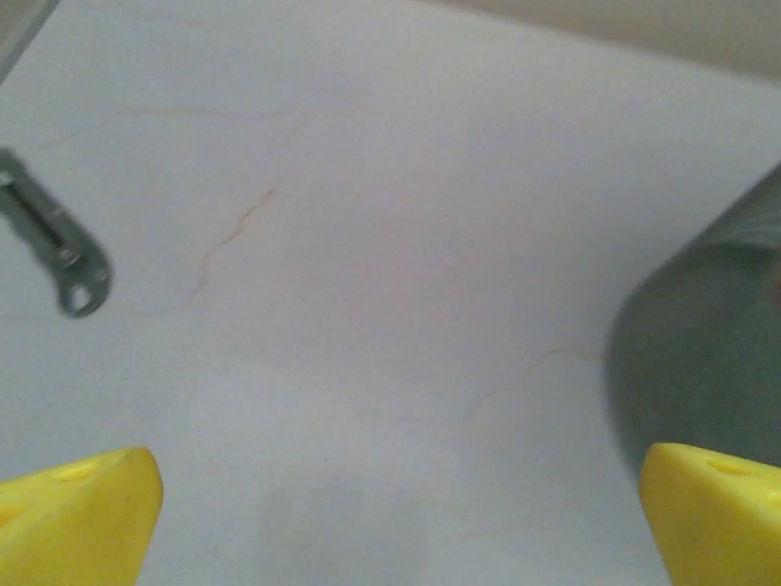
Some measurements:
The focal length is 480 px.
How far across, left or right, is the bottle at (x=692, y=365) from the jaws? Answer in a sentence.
Lining my fingers up with the bottle at (x=692, y=365) takes a sideways move of 17.9 centimeters to the right.
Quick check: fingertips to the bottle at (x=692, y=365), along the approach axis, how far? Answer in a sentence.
Projected onto the approach axis, the distance from the fingertips to the bottle at (x=692, y=365) comes to 17.2 centimeters.
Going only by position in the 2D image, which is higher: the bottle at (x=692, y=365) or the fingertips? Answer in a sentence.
In the 2D image, the bottle at (x=692, y=365) appears higher than the fingertips.
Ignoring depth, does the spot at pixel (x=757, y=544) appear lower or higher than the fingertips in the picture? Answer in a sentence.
In the picture, the spot at pixel (x=757, y=544) appears lower than the fingertips.
